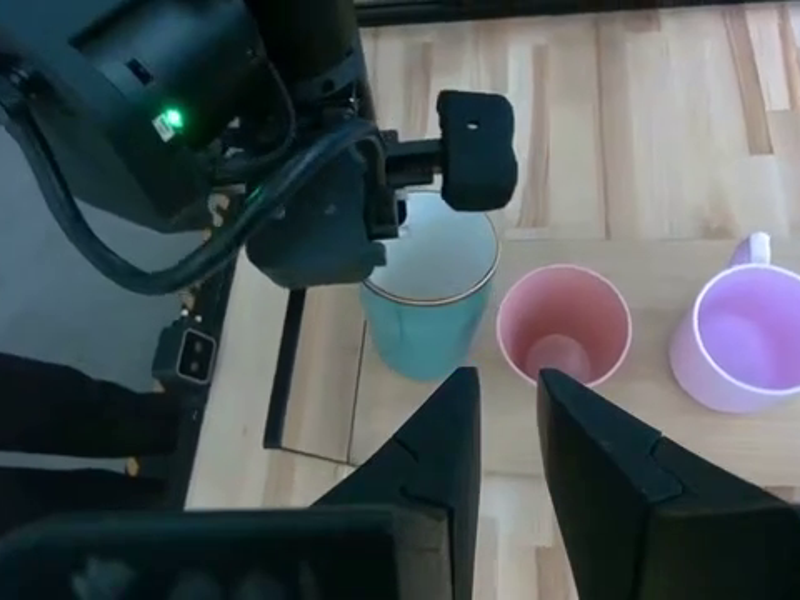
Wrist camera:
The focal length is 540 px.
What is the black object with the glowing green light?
It is part of a robot arm.
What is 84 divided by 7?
12
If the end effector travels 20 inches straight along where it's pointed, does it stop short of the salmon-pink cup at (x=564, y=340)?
nope
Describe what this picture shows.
A black robot arm and a pair of dark gripper fingers are positioned over a wooden table with three colourful cups in a row.
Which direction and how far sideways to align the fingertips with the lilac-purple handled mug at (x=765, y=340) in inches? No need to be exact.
The TCP must translate sideways to align with the lilac-purple handled mug at (x=765, y=340), by 8 inches to the right.
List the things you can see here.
Three cups, a black robot arm, gripper fingers, wooden table
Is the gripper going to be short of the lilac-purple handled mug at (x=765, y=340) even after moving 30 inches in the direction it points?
nope
